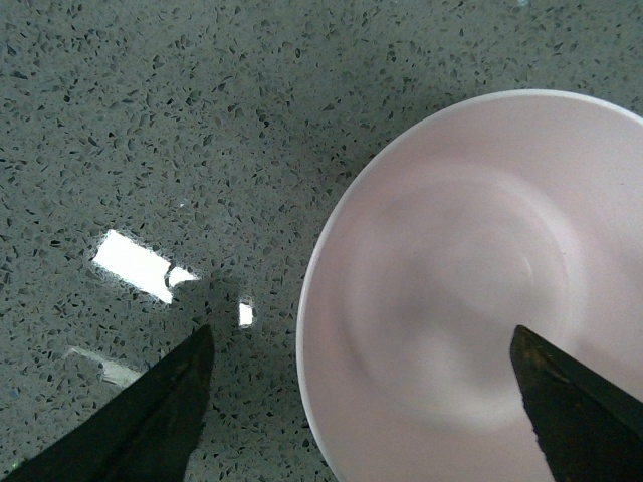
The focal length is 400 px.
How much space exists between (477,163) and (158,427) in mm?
117

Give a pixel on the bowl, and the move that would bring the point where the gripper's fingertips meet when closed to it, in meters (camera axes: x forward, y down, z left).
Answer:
(472, 281), offset (0.036, -0.010, -0.043)

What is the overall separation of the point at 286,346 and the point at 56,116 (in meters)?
0.105

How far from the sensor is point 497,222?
0.136m

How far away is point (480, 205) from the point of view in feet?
0.445

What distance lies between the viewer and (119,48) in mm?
128

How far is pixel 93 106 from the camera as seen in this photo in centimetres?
12.7

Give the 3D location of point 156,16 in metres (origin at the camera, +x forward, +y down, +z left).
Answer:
(0.129, -0.075, 0.054)

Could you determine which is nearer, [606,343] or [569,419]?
[569,419]

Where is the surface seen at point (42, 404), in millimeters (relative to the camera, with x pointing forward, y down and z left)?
(127, 51, 89)

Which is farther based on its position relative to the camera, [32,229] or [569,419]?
[32,229]

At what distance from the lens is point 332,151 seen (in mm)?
134

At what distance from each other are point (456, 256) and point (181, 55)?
113mm

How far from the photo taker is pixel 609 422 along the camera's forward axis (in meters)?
0.070

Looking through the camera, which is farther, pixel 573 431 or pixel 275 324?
pixel 275 324

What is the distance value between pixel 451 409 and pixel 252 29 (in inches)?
5.66

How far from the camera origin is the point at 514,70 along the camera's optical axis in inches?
5.42

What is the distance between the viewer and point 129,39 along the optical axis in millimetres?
128
